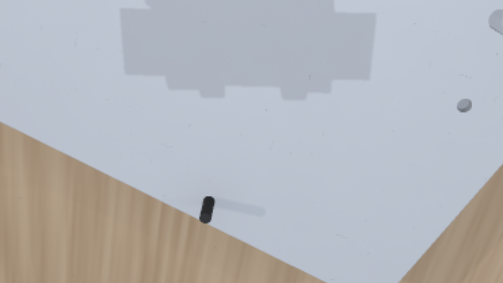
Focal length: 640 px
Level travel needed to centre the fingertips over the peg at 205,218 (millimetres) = 77
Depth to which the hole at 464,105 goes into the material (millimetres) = 4
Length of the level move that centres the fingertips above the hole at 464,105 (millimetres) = 77
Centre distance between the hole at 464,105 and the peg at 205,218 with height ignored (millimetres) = 115
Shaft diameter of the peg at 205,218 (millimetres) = 5
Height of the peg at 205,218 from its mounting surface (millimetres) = 15
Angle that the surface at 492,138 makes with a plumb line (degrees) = 90
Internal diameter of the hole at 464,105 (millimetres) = 6
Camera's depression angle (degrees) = 64
